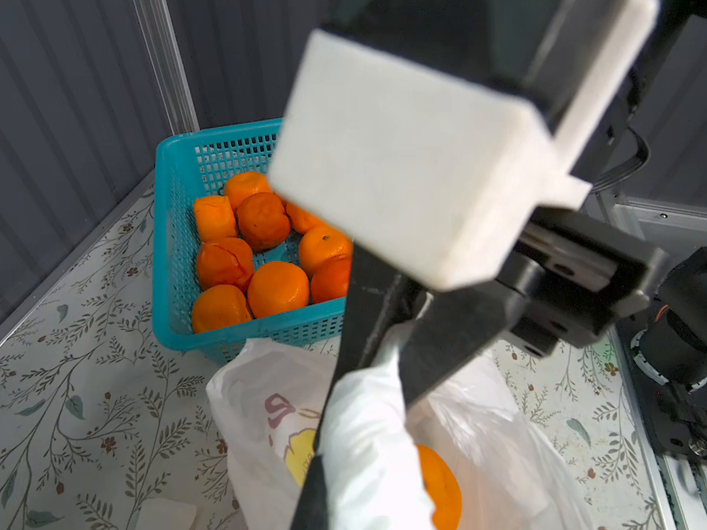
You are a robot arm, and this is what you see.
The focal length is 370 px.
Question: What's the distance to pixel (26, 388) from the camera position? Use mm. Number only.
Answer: 374

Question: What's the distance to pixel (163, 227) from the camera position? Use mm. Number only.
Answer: 397

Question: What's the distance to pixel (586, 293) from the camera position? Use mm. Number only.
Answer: 107

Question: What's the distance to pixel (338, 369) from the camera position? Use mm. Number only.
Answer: 116

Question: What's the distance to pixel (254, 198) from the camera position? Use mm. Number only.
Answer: 489

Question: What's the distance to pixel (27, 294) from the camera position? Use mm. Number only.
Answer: 470

